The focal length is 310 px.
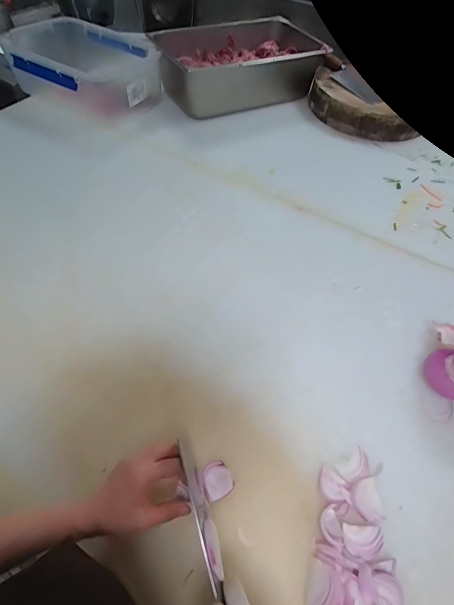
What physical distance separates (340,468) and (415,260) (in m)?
0.480

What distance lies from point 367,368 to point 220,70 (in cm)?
87.1

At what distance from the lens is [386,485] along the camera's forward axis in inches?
17.65

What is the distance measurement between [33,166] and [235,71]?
676mm

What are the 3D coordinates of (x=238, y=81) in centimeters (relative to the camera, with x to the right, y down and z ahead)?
(3.2, -64.5, 91.3)

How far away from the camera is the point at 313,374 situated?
1.765 feet

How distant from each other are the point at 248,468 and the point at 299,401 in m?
0.130

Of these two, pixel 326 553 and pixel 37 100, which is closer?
pixel 326 553

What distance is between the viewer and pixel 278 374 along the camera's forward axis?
0.534 meters

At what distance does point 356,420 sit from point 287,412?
10.8 cm

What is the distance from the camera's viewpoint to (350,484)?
442 millimetres

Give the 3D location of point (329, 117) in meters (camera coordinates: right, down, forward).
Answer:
(0.323, -0.583, 0.989)

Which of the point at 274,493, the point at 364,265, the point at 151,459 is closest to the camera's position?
the point at 151,459

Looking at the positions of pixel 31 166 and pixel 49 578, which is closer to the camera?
pixel 49 578

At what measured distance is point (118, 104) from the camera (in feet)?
2.985

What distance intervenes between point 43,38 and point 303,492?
1.416 m

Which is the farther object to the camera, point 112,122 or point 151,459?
point 112,122

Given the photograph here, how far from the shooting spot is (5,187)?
3.197 ft

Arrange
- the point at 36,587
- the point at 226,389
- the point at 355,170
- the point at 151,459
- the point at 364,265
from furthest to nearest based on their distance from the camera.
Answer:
the point at 355,170
the point at 364,265
the point at 226,389
the point at 151,459
the point at 36,587

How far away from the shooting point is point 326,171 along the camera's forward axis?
841 millimetres

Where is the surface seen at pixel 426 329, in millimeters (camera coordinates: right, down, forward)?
(370, 50, 582)

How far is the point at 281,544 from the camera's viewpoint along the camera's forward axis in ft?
1.369

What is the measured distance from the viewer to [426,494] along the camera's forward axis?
450 mm
